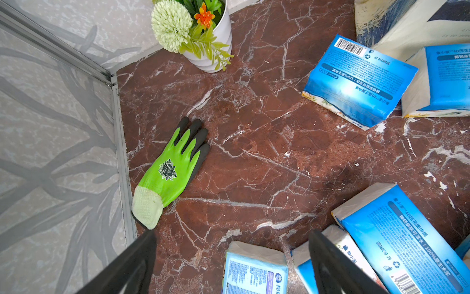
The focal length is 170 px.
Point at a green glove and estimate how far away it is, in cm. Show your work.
Pixel: (173, 169)
Opposite edges: (139, 220), (200, 129)
Apparent size = √((200 − 139)² + (220 − 129)²) = 110 px
Real size ≈ 22.8 cm
Depth = focal length × real size ÷ apparent size = 170 × 22.8 ÷ 110 = 35.2 cm
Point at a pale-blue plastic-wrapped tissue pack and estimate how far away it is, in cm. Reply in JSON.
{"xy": [358, 83], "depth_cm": 25.8}
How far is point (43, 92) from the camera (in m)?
0.356
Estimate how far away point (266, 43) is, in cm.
38.4
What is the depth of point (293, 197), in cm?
31.8
